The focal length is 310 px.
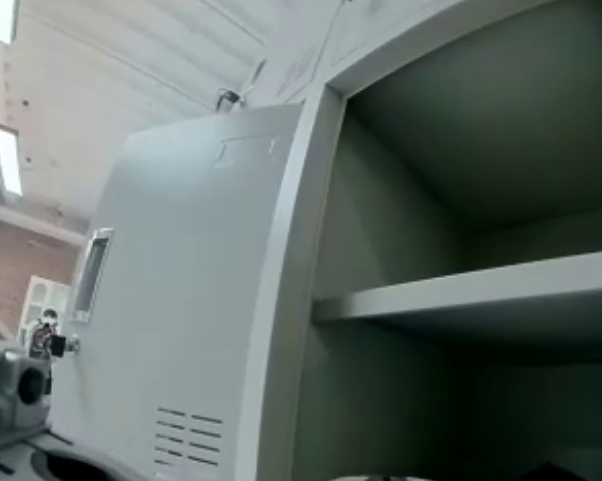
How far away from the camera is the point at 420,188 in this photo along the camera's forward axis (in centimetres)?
43.6

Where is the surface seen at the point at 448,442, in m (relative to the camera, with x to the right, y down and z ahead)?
(0.204, 0.290, 0.349)

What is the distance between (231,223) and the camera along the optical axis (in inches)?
11.58

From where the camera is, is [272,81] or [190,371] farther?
[272,81]

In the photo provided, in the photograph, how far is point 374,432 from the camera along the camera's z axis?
258mm

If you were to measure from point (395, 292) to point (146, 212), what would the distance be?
27.5 centimetres

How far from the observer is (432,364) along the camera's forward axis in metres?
0.348

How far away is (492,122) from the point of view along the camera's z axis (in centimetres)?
31.4

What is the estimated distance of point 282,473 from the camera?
176mm

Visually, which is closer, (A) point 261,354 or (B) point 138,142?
(A) point 261,354

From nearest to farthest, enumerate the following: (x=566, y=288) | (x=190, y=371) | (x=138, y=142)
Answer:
(x=566, y=288) → (x=190, y=371) → (x=138, y=142)

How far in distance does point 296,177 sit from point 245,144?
0.316 ft

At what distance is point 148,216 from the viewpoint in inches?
13.40

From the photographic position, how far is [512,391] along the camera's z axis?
0.364 metres

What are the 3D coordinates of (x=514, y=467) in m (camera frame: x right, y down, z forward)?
(0.310, 0.335, 0.307)

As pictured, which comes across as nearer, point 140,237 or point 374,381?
point 374,381

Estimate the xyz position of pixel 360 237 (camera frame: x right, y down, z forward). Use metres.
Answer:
(0.061, -0.004, 0.328)

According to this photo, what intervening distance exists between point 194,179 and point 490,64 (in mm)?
307

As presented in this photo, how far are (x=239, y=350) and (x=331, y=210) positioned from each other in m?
0.153

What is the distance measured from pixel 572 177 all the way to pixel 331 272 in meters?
0.361

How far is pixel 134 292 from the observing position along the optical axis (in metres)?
0.303

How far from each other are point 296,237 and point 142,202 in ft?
0.677

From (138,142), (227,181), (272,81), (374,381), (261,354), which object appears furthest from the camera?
(272,81)
